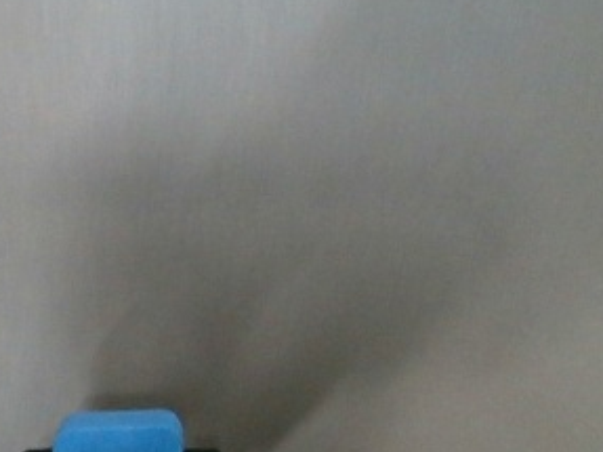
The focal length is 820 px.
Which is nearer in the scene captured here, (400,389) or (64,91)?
(64,91)

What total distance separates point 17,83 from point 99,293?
4.7 cm

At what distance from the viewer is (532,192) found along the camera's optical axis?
7.03 inches

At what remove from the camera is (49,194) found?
16.4cm

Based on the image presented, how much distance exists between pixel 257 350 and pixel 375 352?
25 mm

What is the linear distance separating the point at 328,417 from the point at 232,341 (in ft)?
0.089

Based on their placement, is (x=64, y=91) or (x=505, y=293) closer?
(x=64, y=91)

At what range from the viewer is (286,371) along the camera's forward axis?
178 millimetres

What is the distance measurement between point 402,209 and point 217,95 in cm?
4.5

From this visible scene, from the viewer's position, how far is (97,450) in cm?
14.3

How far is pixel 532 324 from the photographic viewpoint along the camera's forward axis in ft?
0.602

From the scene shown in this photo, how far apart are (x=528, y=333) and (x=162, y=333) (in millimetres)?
78

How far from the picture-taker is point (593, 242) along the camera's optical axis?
18.2 cm

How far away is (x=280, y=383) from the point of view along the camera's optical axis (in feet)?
0.585

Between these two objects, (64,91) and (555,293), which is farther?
(555,293)

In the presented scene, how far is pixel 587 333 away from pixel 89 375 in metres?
0.107

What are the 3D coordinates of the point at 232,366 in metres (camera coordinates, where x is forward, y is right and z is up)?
(0.176, -0.015, -0.030)

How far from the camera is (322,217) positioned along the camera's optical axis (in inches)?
6.83

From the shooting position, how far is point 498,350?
183 millimetres

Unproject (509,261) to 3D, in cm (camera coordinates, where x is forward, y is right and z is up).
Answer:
(18.0, 4.3, -0.7)

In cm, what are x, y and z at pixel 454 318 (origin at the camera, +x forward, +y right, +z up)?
(18.1, 3.2, -2.0)
